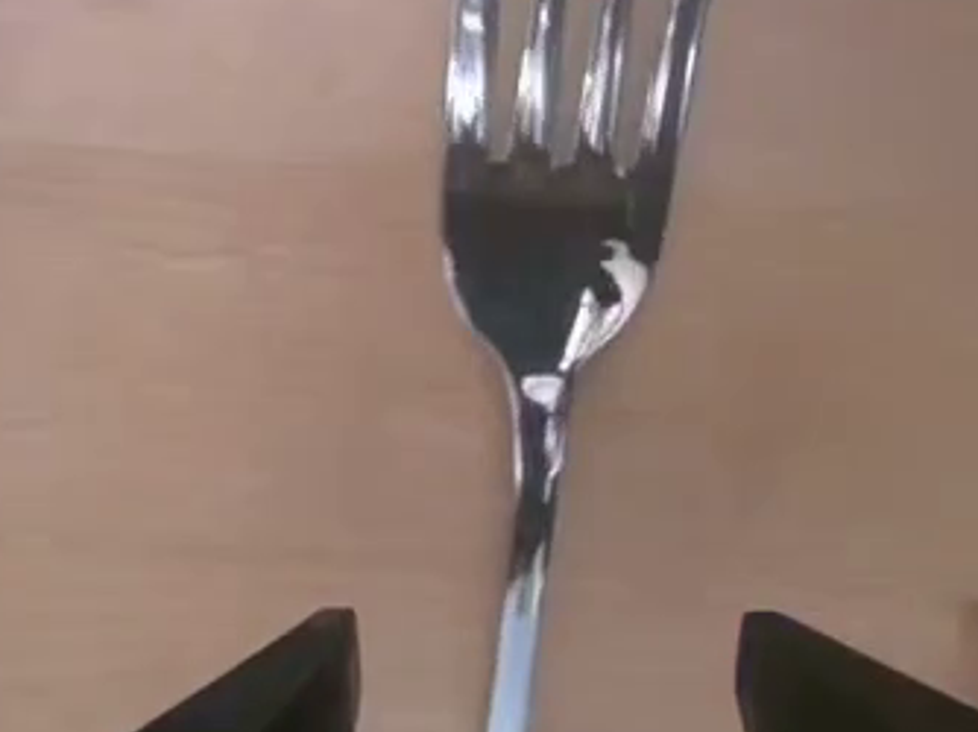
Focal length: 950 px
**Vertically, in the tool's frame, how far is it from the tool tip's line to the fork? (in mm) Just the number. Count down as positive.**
-47

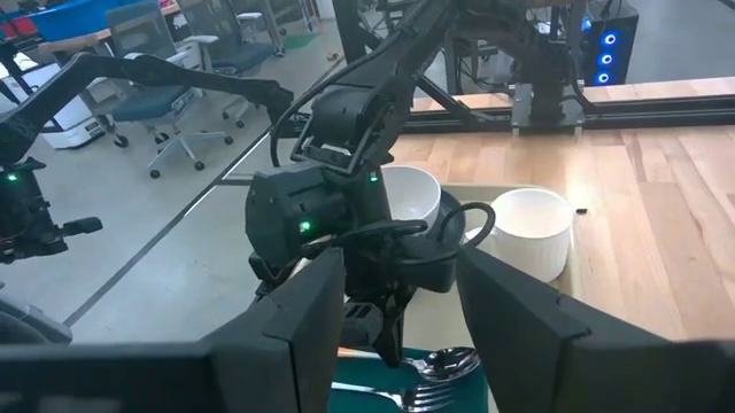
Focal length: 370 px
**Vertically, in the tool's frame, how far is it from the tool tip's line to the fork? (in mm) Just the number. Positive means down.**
243

